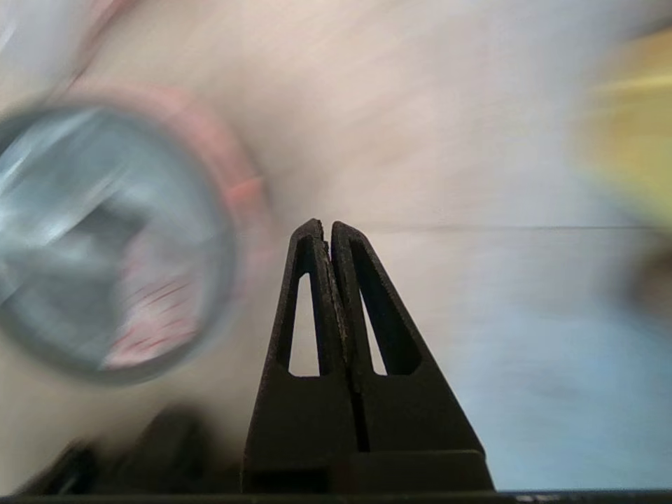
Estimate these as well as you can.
Is pixel <656, 392> less than 1000 mm away from where the picture was taken? Return a boolean. Answer: true
Tell me how far into the scene pixel <317, 208> sits, measured from the camera. In millimetres, please. Roughly is fine. Answer: 636
Looking at this photo, what's the depth of pixel <26, 416> in millimetres? Roughly is fine. Answer: 727
So is pixel <330, 214> further from the camera than 360 mm, would you say? Return a boolean. Answer: true
Q: distance between pixel <241, 55> and pixel <87, 129> in millimetres? Roughly is fine. Answer: 291
Please tell me whether pixel <158, 85> or pixel <87, 129> is farther from the camera. Answer: pixel <158, 85>
How far does the camera sit from pixel <241, 55> in millimetres? Roughly is fine. Answer: 589
Estimate the true distance between pixel <330, 214> and pixel <26, 416>. In millimetres, please. Roughly is fine. Answer: 630
